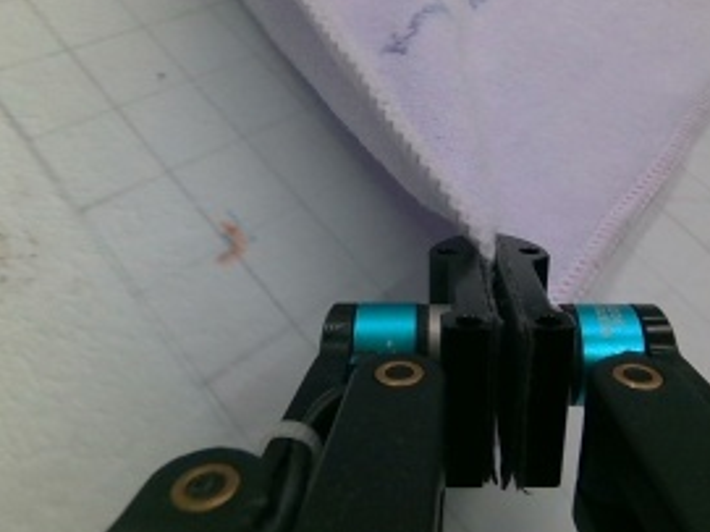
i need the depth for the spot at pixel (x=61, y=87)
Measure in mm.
145 mm.
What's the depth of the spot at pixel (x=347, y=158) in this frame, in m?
0.143 m.
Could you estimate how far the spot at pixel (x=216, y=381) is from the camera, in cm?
11.1 cm.
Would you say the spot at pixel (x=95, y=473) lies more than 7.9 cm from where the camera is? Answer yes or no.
Yes.
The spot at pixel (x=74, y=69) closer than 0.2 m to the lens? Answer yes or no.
Yes.
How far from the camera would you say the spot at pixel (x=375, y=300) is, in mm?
123 mm.
